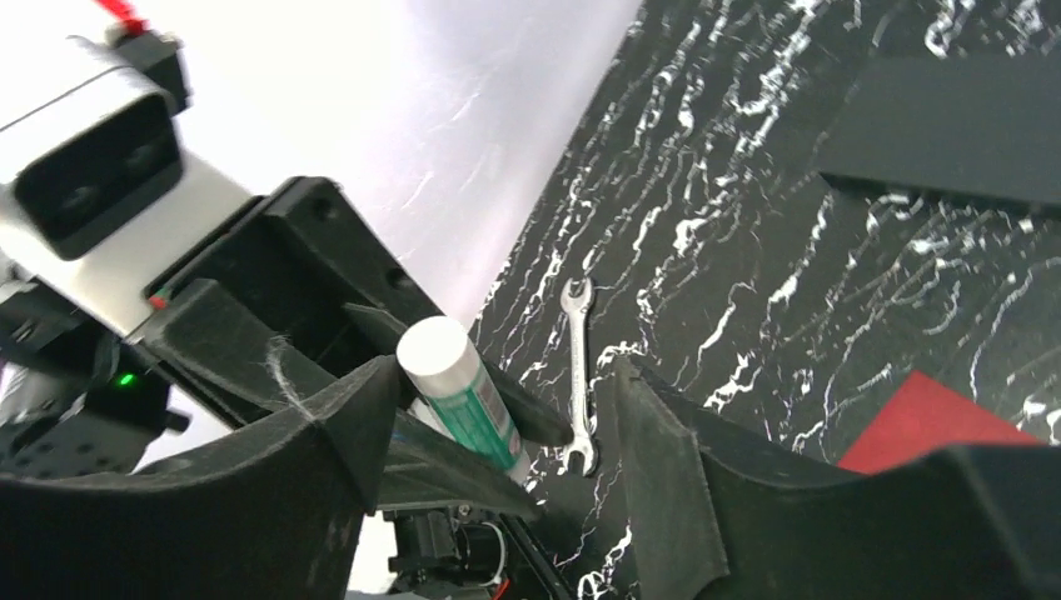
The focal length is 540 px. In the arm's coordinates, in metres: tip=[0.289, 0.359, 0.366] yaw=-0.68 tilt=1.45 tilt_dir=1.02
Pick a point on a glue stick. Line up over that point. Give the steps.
Glue stick: pixel (439, 361)
Spot straight below the gripper: (502, 369)
Error right in the picture ≈ -0.004 m
Error up in the picture ≈ -0.002 m
Picture right, in the arm's axes = (cos(yaw), sin(yaw)) = (cos(-0.68), sin(-0.68)) = (0.778, -0.629)
Picture up, in the arm's axes = (-sin(yaw), cos(yaw)) = (0.629, 0.778)
Move = error right × picture right + error up × picture up = -0.004 × (0.778, -0.629) + (-0.002) × (0.629, 0.778) = (-0.004, 0.001) m
Target = tip + move = (0.289, 0.359) + (-0.004, 0.001) = (0.285, 0.360) m
Distance to move = √((-0.004)² + 0.001²) = 0.004 m
Already lined up (within 0.02 m)? 0.004 < 0.02, so yes
